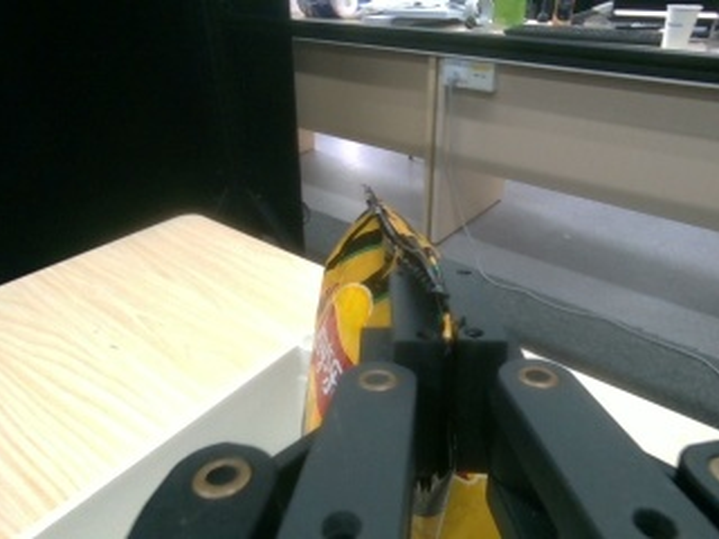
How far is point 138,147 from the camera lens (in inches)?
51.39

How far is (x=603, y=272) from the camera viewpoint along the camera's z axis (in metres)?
1.656

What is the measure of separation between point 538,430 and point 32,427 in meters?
0.401

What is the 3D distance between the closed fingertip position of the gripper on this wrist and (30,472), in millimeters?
335

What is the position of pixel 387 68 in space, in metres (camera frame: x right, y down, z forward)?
(0.094, -0.657, 1.591)

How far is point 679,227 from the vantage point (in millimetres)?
1928

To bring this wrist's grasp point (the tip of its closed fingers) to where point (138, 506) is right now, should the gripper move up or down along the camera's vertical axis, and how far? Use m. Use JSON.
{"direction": "down", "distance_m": 0.108}

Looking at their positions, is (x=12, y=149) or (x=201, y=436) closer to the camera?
(x=201, y=436)

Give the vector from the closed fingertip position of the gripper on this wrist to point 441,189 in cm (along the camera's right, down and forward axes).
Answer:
(27.8, -28.9, 161.0)

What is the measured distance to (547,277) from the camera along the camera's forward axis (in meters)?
1.635

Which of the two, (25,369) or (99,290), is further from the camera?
(99,290)

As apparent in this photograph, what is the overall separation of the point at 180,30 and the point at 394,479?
1488mm

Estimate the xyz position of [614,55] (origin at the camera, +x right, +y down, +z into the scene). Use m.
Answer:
(0.442, -0.372, 0.818)

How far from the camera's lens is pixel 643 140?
4.071ft

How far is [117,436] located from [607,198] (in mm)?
1384

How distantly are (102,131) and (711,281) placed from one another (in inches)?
75.16

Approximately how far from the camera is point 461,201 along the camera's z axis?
6.072ft

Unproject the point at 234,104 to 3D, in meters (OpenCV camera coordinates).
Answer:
(-0.346, -0.462, 1.385)

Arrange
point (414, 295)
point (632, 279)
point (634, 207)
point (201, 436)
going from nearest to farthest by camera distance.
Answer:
1. point (414, 295)
2. point (201, 436)
3. point (634, 207)
4. point (632, 279)

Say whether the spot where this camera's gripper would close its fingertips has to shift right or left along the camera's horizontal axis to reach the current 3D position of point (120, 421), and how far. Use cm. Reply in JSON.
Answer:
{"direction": "left", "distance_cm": 18.6}

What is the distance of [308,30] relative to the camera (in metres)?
1.425

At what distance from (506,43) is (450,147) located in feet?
2.087

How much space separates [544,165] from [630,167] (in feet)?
0.766

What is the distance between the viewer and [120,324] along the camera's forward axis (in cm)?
45.5

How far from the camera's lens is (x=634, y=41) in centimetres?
117.6

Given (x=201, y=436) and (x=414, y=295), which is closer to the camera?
(x=414, y=295)

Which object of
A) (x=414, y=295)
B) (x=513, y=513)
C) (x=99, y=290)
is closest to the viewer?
(x=513, y=513)
